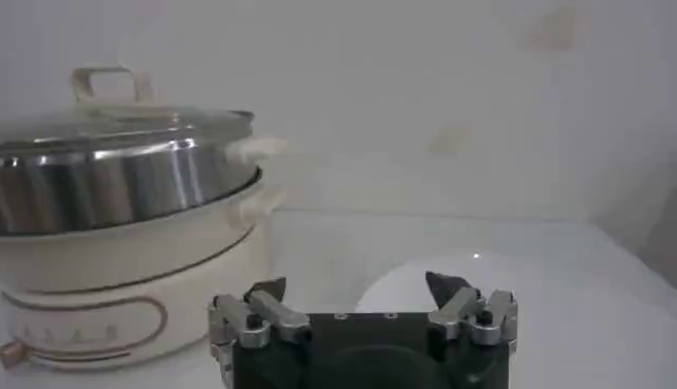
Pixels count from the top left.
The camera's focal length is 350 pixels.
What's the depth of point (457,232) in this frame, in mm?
593 millimetres
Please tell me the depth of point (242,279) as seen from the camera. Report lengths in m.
0.388 metres
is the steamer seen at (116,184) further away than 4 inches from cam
yes
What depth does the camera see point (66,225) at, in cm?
27.4 centimetres
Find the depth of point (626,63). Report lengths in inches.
20.6 inches
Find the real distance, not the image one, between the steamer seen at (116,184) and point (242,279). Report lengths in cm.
16.7 centimetres
